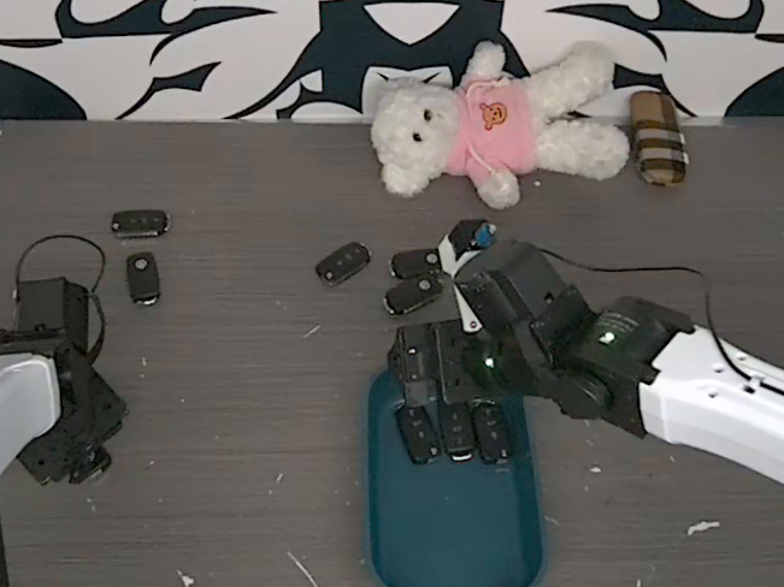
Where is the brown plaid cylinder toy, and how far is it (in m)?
(661, 148), 1.156 m
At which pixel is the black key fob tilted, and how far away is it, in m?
(340, 264), 1.063 m
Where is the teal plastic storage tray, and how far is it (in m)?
(466, 535), 0.875 m
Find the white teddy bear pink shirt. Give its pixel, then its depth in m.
(491, 128), 1.117 m
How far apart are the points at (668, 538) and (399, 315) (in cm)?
35.8
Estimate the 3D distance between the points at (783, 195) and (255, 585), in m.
0.81
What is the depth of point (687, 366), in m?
0.56
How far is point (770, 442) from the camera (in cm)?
51.4
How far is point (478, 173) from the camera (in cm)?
111.1
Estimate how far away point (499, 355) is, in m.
0.70
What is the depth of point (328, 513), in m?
0.90
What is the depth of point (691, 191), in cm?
116.6
